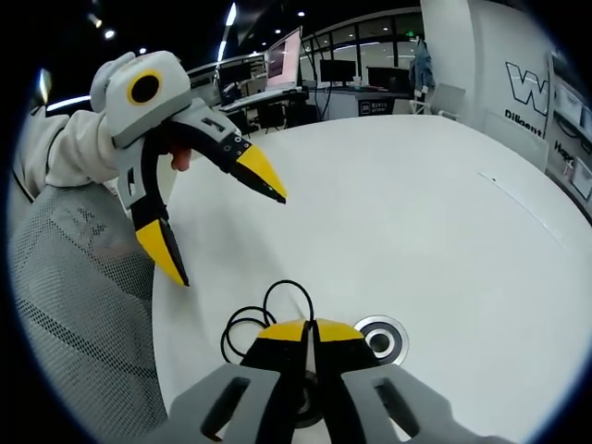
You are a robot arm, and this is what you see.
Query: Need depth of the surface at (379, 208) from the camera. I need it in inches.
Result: Somewhere near 8.6 inches.
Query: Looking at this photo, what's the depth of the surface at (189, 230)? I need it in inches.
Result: About 9.1 inches.
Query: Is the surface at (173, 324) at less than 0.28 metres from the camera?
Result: yep
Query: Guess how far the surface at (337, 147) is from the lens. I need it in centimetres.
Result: It's about 37.1 centimetres away.
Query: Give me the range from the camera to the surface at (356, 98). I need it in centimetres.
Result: The surface at (356, 98) sits about 162.5 centimetres away.
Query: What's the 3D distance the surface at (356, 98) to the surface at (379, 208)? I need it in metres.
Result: Straight line: 1.955 metres.
